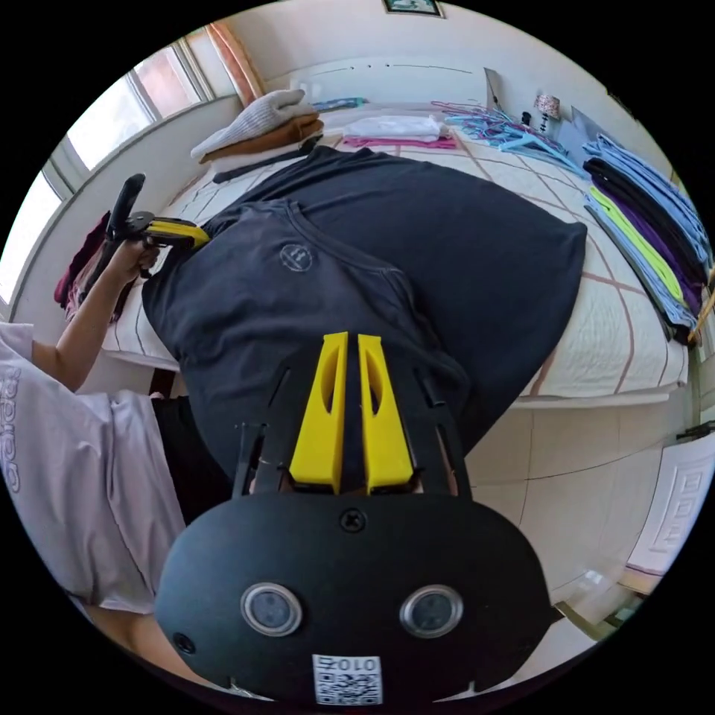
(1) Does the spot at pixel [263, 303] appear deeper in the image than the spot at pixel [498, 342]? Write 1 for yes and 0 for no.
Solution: 1
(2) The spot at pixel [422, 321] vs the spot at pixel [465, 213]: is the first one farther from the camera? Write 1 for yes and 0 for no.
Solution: 0
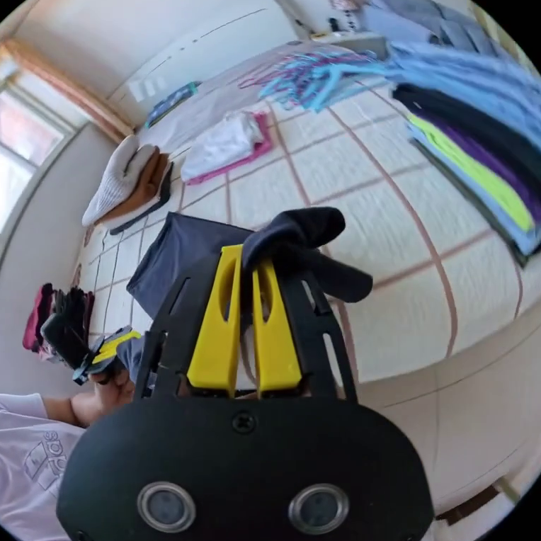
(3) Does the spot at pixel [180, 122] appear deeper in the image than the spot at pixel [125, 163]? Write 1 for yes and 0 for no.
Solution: 1
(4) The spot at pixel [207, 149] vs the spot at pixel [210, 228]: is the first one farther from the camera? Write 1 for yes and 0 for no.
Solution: 1
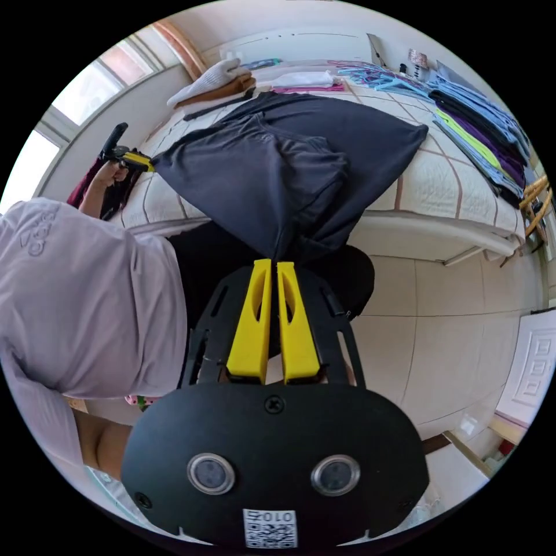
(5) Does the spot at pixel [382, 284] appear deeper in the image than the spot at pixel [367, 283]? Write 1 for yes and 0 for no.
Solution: 1
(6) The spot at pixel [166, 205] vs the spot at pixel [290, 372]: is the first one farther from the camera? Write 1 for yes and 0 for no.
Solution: 1
